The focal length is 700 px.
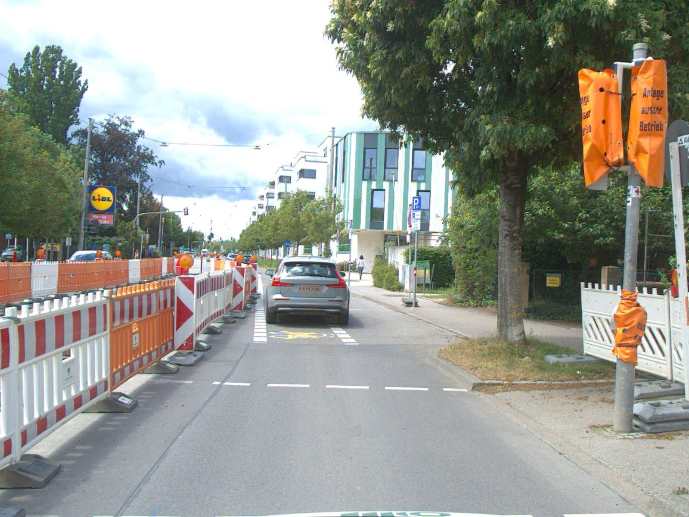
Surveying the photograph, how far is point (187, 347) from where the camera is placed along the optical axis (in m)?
10.00

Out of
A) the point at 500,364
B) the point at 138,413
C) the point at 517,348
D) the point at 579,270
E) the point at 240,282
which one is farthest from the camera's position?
the point at 579,270

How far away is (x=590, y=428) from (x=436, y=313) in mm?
12917

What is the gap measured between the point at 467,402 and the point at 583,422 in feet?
4.47

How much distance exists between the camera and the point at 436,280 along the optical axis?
31.6 metres

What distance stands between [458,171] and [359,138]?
49277 millimetres

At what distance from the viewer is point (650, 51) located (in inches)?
245

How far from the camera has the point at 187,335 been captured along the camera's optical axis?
9942 millimetres

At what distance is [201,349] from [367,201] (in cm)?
4779

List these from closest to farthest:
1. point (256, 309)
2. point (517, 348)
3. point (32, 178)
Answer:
1. point (517, 348)
2. point (256, 309)
3. point (32, 178)

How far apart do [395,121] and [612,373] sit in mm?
5618

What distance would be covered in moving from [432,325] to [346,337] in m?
3.45

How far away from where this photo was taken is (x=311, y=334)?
13.7 metres

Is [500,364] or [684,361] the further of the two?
[500,364]

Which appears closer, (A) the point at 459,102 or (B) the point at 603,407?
(B) the point at 603,407

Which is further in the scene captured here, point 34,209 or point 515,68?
point 34,209

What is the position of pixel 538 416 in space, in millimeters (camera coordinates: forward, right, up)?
(6837, 1911, -1487)

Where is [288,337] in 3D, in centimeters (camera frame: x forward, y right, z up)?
(1312, -105, -141)

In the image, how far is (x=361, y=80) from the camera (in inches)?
376

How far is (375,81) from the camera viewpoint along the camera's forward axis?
9.87 metres

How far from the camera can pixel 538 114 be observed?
8420mm

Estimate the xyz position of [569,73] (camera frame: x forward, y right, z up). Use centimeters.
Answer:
(784, 256, 200)

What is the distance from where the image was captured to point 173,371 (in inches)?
351
